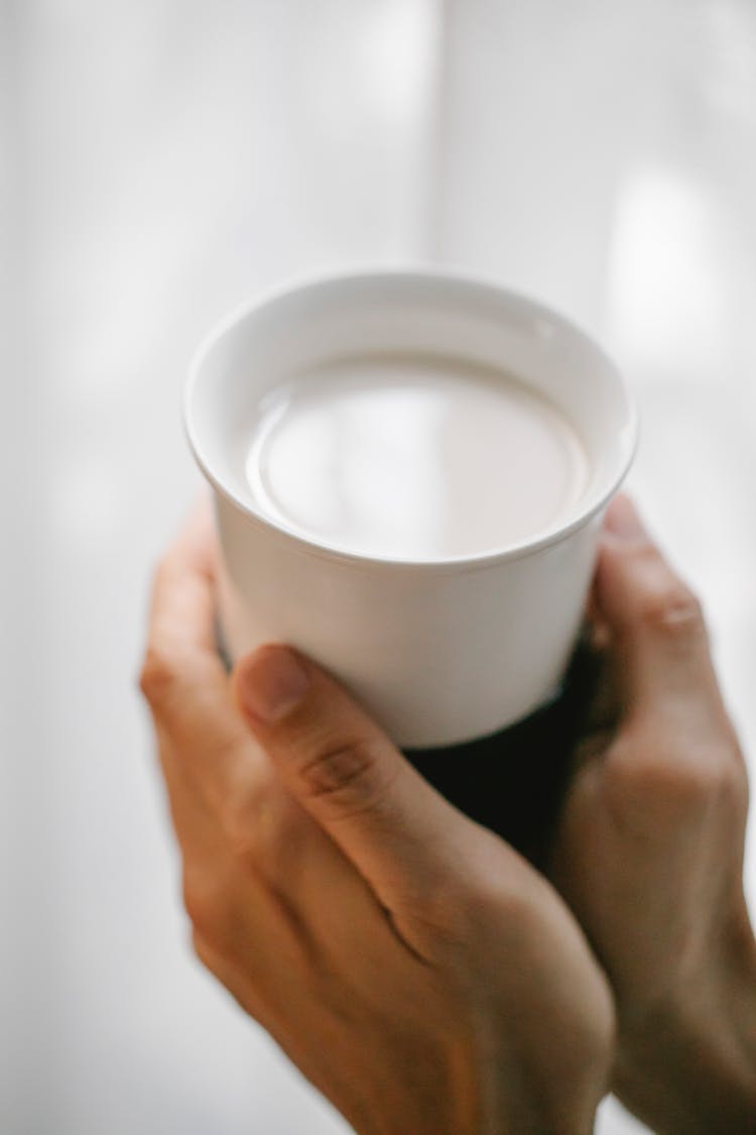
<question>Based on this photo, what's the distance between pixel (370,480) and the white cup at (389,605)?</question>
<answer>43 millimetres</answer>
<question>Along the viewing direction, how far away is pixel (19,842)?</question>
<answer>441 millimetres</answer>
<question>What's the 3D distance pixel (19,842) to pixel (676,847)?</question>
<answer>176 millimetres</answer>
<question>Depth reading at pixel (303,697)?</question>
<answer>316 millimetres</answer>
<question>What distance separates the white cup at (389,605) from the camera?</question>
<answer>302 millimetres</answer>
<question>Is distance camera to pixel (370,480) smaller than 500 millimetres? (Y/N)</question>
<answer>Y</answer>
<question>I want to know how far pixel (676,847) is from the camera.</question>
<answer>355 millimetres</answer>
